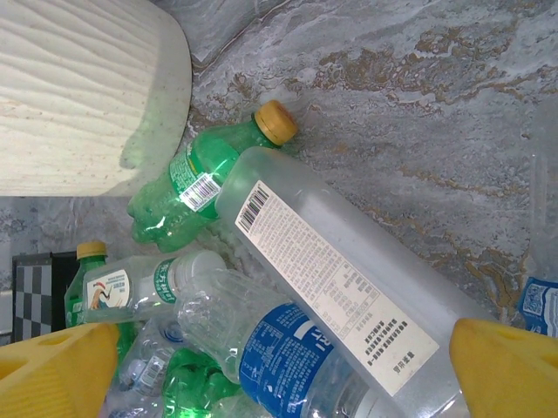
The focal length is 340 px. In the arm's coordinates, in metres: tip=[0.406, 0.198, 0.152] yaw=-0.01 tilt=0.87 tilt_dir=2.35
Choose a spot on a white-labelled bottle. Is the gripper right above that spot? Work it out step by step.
White-labelled bottle: pixel (340, 287)
Where the gripper would land: (391, 304)
Offset right in the image ≈ -0.024 m
Offset up in the image ≈ 0.006 m
Image right, in the arm's axes = (cos(yaw), sin(yaw)) = (cos(-0.01), sin(-0.01)) = (1.000, -0.010)
Image up, in the arm's axes = (-sin(yaw), cos(yaw)) = (0.010, 1.000)
Move = offset right · image right + offset up · image up = -0.024 · (1.000, -0.010) + 0.006 · (0.010, 1.000) = (-0.024, 0.006) m
Goal = tip + move = (0.406, 0.198) + (-0.024, 0.006) = (0.382, 0.204) m
Distance to move = √((-0.024)² + 0.006²) = 0.025 m
Lined up (within 0.02 m)? 0.025 ≥ 0.02, so no
